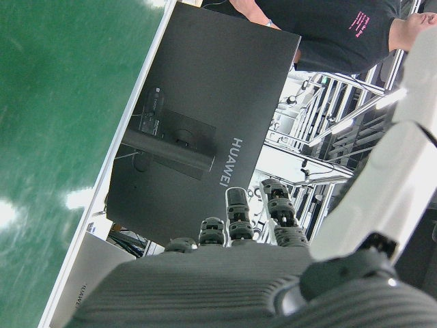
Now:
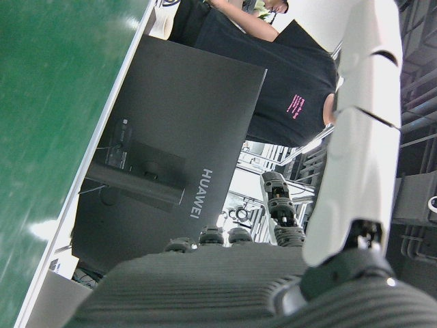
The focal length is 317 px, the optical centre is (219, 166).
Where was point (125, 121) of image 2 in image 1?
[157, 89]
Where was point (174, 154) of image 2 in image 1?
[205, 123]
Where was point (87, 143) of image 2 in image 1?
[128, 99]
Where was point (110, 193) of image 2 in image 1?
[143, 160]
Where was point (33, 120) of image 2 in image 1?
[85, 67]
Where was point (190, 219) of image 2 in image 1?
[220, 186]
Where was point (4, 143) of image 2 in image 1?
[61, 86]
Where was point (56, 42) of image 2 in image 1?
out of view
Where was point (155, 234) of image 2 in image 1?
[185, 201]
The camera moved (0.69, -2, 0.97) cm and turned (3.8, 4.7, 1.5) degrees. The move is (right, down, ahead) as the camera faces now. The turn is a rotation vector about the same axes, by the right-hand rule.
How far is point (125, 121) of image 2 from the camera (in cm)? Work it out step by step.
Match in image 1: (157, 89)
Lens distortion: small
Without the rotation = (157, 89) rotated by (-3.8, -4.7, -1.5) degrees = (129, 112)
Shift in y = 112 - 121 = -9 px, too small to triangulate
Depth by eye ≈ 65.5 cm
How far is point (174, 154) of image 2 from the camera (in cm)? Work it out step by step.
Match in image 1: (205, 123)
Lens distortion: small
Without the rotation = (205, 123) rotated by (-3.8, -4.7, -1.5) degrees = (178, 145)
Shift in y = 145 - 154 = -9 px, too small to triangulate
Depth by eye ≈ 64.1 cm
